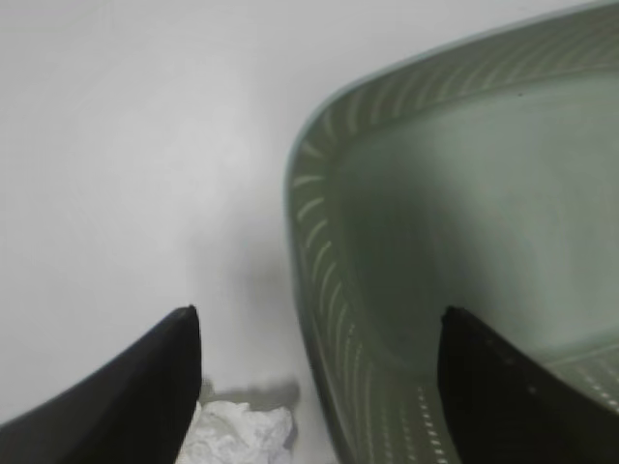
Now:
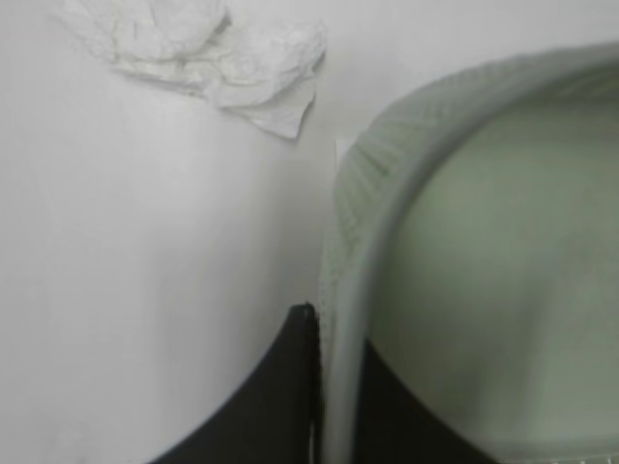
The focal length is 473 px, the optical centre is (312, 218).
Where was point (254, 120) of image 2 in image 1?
out of view
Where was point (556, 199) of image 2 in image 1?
out of view
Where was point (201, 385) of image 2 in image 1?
out of view
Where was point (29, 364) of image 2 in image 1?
out of view
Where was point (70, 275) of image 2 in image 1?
out of view
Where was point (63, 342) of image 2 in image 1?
out of view
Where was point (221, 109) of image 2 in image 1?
out of view
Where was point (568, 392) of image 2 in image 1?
out of view
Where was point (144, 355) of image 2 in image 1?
out of view
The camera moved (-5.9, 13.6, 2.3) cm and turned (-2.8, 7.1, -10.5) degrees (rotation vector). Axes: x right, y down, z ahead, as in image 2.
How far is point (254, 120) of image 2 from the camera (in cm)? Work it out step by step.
In image 1: out of view, so can't triangulate
Depth: about 18.7 cm
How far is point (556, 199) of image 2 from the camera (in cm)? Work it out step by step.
In image 1: out of view, so can't triangulate
Depth: about 16.4 cm
